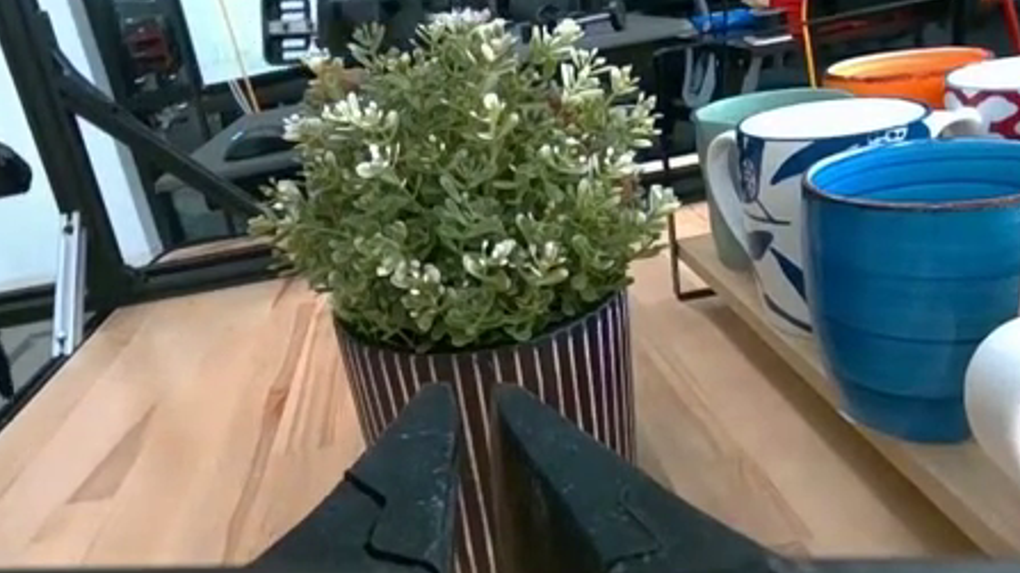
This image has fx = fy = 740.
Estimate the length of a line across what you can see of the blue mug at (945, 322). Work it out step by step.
Actual span ≈ 12.1 cm
Edges: (945, 142), (945, 441)
Apparent span = 441 - 142 = 299 px
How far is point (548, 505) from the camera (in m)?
0.08
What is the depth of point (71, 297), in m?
0.70
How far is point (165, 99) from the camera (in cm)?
290.8
